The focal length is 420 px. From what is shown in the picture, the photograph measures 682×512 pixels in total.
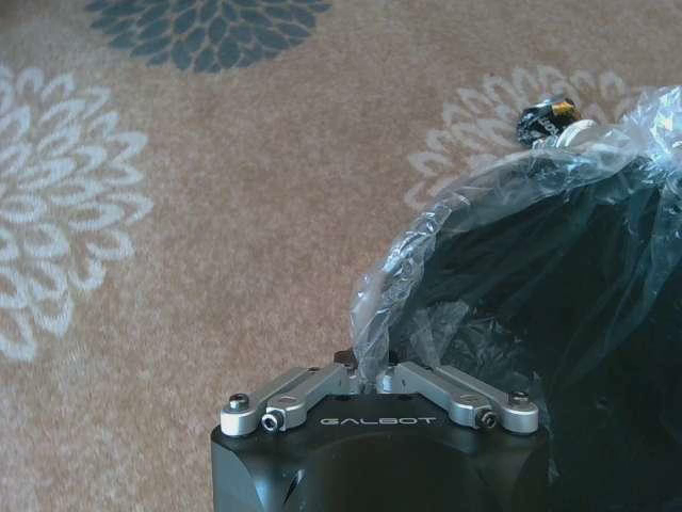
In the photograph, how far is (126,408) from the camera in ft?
1.323

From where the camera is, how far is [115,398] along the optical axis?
16.00 inches

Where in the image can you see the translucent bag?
[480,213]

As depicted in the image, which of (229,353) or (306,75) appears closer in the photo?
(229,353)

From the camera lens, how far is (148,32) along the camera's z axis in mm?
603

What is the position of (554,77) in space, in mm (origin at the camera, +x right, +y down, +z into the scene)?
(305, -265, 597)

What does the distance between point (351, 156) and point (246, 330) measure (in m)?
0.250

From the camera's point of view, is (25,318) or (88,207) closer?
(25,318)

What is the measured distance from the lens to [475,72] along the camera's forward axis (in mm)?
595

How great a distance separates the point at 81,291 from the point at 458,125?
49.6 cm

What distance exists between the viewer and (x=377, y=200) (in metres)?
0.505

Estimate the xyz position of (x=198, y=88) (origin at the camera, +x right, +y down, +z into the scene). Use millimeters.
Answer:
(-194, -235, 565)

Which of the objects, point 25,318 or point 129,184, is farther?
point 129,184

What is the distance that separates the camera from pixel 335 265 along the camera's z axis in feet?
1.541

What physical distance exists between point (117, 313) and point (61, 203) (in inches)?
6.38

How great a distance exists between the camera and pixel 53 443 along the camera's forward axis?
1.272 feet

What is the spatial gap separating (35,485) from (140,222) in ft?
0.894

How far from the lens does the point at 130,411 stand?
0.403 metres
